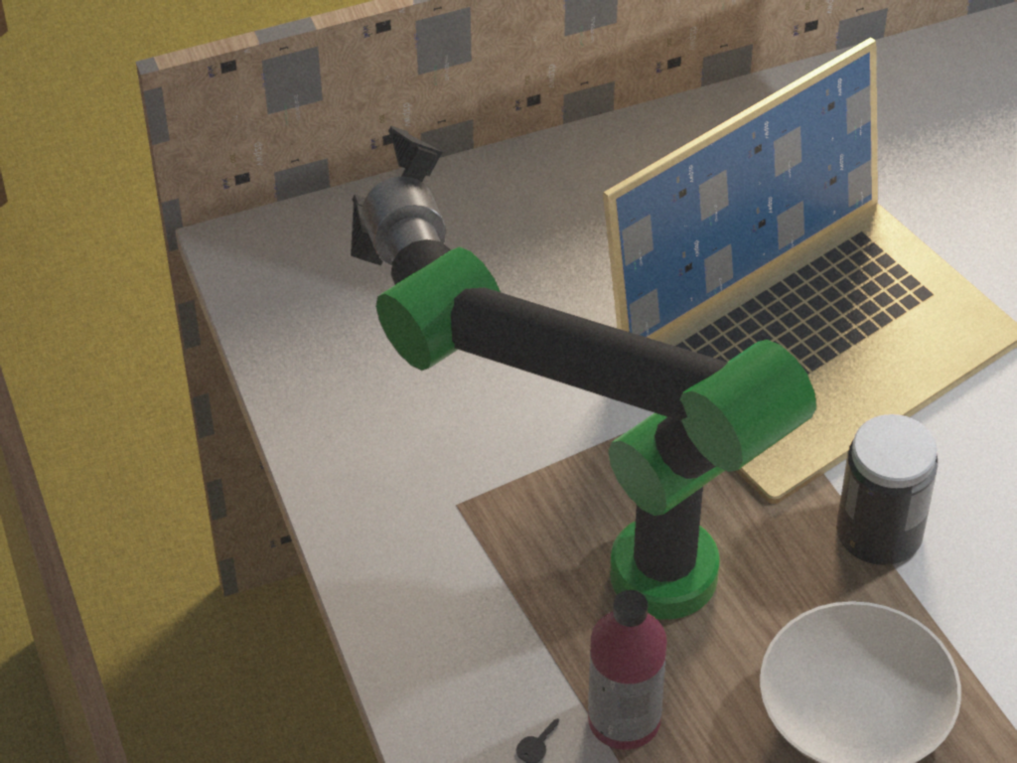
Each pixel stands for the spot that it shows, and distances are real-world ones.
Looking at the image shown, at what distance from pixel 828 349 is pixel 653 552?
0.360m

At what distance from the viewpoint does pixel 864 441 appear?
2.450m

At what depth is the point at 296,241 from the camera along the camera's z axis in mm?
2797

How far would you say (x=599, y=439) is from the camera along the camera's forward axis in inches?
103.52

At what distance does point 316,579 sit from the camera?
8.285 ft

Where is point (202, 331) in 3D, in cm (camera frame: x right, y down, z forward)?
(-34.4, -5.6, 294.9)

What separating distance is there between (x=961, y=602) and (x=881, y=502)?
142mm

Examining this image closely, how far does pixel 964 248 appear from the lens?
278.6cm

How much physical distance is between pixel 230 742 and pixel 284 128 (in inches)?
33.44

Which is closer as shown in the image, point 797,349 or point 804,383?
point 804,383

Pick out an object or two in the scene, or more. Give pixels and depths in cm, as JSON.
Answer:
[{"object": "bowl", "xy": [860, 685], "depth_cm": 244.2}, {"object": "laptop", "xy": [799, 266], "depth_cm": 275.4}]

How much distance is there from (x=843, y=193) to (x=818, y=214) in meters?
0.036

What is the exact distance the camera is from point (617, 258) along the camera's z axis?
259.2cm

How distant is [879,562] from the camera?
2.521m

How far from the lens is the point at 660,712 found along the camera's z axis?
7.876 feet

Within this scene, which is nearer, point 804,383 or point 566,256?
point 804,383

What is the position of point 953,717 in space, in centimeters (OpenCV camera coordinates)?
(40.0, 30.2, 236.3)

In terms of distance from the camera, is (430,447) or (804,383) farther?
(430,447)
